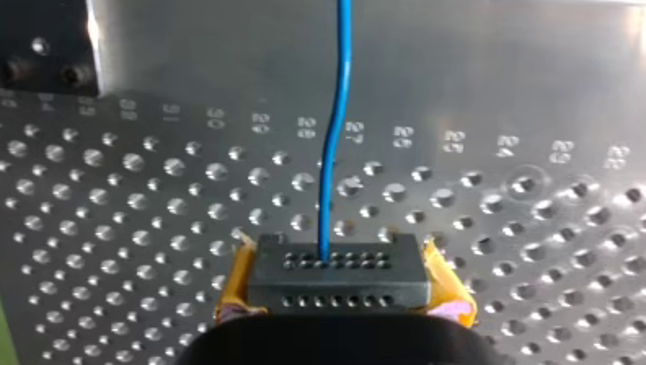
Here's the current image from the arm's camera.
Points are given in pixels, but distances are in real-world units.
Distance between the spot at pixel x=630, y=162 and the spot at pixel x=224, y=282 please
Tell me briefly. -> That's roughly 18.4 cm.
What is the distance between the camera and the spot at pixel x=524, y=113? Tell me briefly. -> 18.5 cm, roughly.
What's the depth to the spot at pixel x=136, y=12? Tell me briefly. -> Close to 19.9 cm.
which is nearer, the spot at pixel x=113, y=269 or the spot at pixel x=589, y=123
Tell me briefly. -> The spot at pixel x=589, y=123 is nearer.
